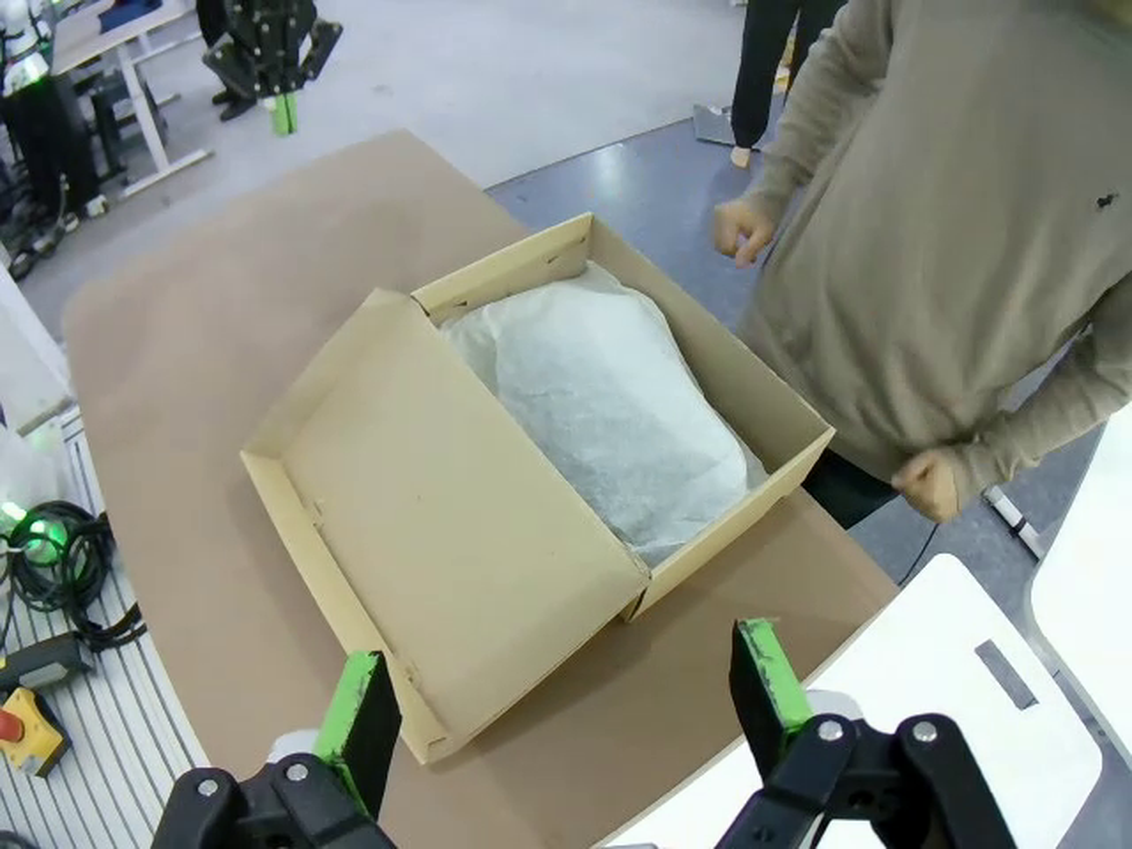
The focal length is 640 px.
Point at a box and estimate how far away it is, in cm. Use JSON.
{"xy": [446, 549], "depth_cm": 48.8}
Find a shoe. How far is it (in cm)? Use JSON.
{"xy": [234, 114], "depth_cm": 252.4}
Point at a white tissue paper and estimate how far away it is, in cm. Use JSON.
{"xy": [579, 358], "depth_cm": 56.2}
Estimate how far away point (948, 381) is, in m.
0.55
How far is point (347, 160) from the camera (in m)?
0.87
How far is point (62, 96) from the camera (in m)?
1.75
